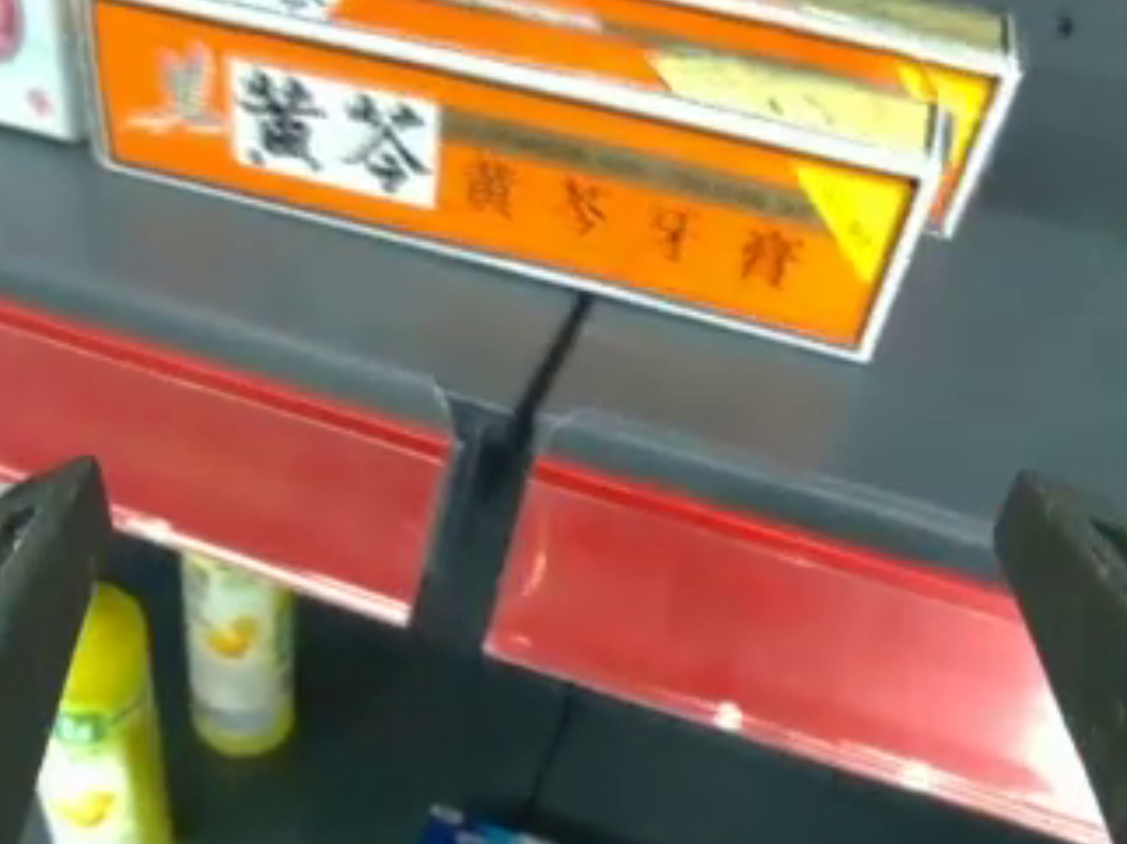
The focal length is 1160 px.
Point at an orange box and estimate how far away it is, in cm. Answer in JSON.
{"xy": [558, 152], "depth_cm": 24.6}
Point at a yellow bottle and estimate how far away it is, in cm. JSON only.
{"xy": [246, 733], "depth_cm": 64.0}
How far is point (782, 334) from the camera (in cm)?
25.5
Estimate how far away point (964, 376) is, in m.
0.25
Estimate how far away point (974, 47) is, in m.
0.28
